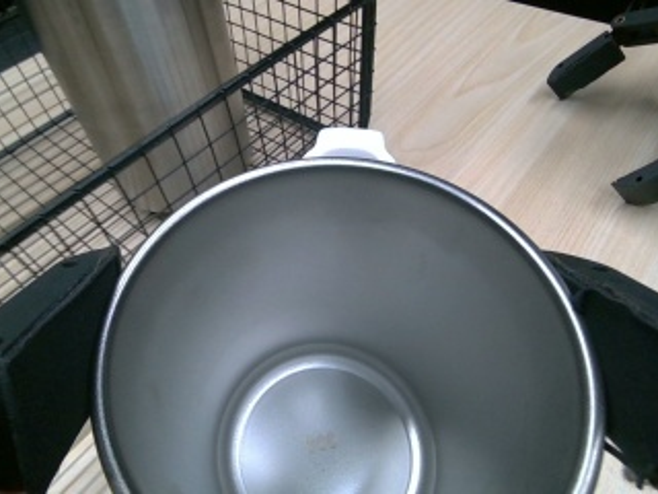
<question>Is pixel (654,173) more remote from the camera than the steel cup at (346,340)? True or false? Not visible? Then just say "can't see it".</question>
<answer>true</answer>
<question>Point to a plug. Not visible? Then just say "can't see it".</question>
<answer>can't see it</answer>
